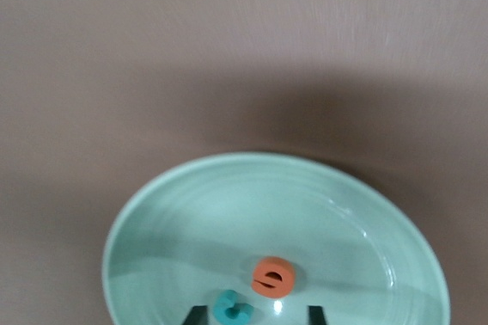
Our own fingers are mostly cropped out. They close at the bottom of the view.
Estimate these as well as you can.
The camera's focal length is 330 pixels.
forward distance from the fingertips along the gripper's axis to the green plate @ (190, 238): 4.3 cm
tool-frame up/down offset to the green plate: up by 3.3 cm
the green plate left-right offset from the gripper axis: left by 4.3 cm
